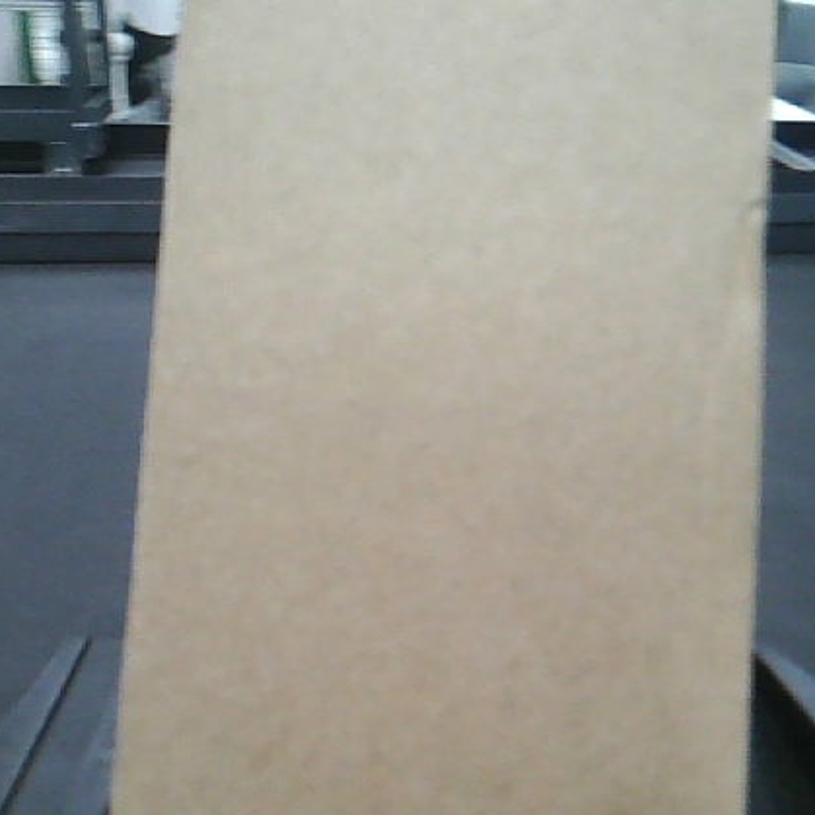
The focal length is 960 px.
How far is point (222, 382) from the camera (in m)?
0.081
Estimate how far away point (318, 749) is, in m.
0.078
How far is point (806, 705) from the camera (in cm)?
9.1
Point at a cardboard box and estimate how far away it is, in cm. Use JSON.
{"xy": [442, 611], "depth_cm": 7.8}
